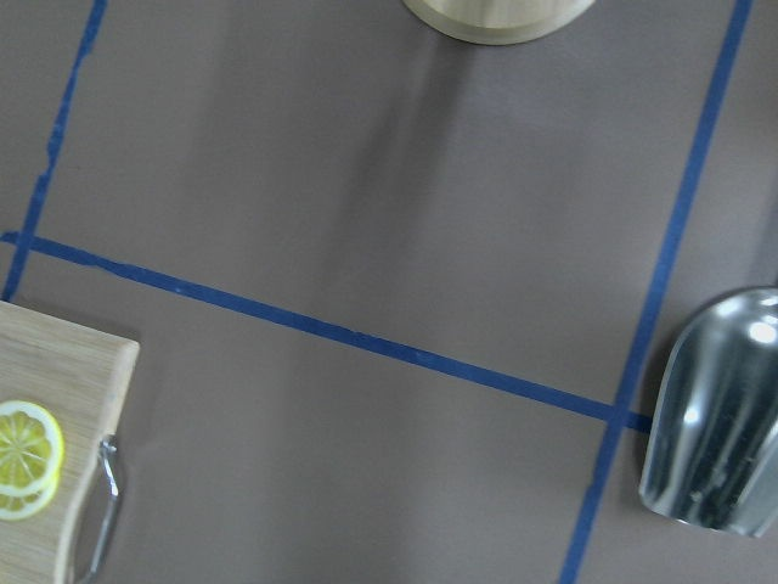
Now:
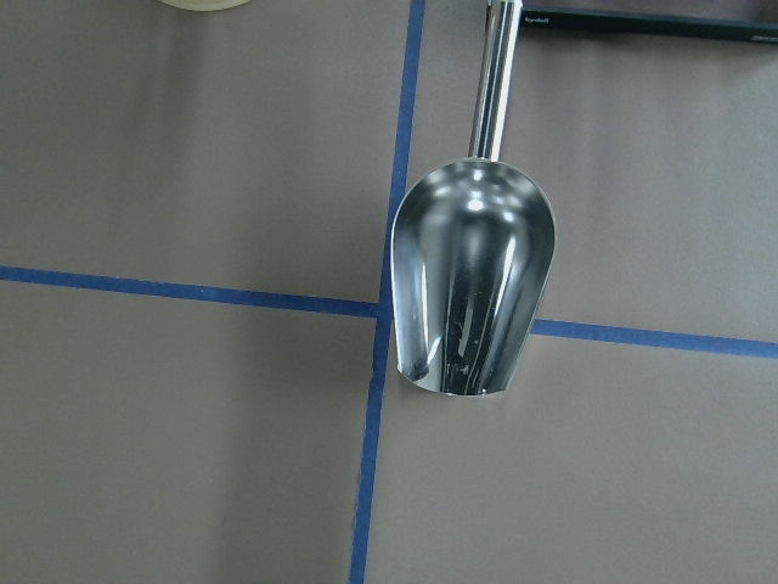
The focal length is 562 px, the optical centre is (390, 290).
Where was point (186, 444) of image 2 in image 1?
[375, 514]
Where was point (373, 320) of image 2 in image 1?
[603, 423]
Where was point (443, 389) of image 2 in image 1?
[675, 515]
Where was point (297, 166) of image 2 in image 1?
[546, 237]
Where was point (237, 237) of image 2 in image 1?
[466, 303]
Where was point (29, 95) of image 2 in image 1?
[256, 99]
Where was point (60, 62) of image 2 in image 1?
[296, 68]
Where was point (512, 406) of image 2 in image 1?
[738, 545]
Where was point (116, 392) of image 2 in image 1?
[306, 443]
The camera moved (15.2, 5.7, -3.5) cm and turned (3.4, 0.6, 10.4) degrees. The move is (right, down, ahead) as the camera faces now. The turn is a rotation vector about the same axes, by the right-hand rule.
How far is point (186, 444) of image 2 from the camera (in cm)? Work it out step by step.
Same point in image 1: (375, 514)
Lens distortion: small
With the camera's turn undone = (375, 514) rotated by (-3.4, -0.6, -10.4) degrees = (413, 553)
Parallax in x = 413 - 186 = 227 px
Pixels from centre = 413 - 390 = 23 px
Depth = (focal length · move right - pixels from centre · move ahead) / parallax = (562 · 15.2 - 23 · (-3.5)) / 227 = (8542.4 - (-80.5)) / 227 = 8622.9 / 227 = 38.0 cm
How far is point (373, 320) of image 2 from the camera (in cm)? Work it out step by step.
Same point in image 1: (603, 423)
Lens distortion: small
With the camera's turn undone = (603, 423) rotated by (-3.4, -0.6, -10.4) degrees = (623, 417)
Parallax in x = 623 - 373 = 250 px
Pixels from centre = 623 - 390 = 233 px
Depth = (focal length · move right - pixels from centre · move ahead) / parallax = (562 · 15.2 - 233 · (-3.5)) / 250 = (8542.4 - (-815.5)) / 250 = 9357.9 / 250 = 37.4 cm
